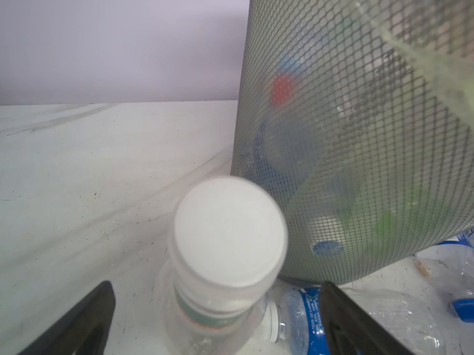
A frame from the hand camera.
To line the hand up with the upright white-capped bottle at [229, 236], how far left or right, and how far up or down? Reply in plain English. -> Shift it 0.004 metres right and 0.041 metres up.
Tell me the sideways offset of the blue-label bottle at [309, 322] relative to the end effector. Reply in plain English. -> Should be 0.078 metres right.
My fingers need to get to the bin at [382, 133]. Left or right, up or down, forward or back, by how much each? Reply in plain English. -> Roughly 0.080 metres right, 0.057 metres up and 0.037 metres forward.
Give the along-axis distance from the fingertip plane to the blue-label bottle at [309, 322]. Reply in plain English. -> Something like 0.046 metres.
How far is the blue-label bottle at [309, 322] displaced vertically from the end effector's aim, in the end effector frame? Reply in plain English. -> About 0.098 metres down.
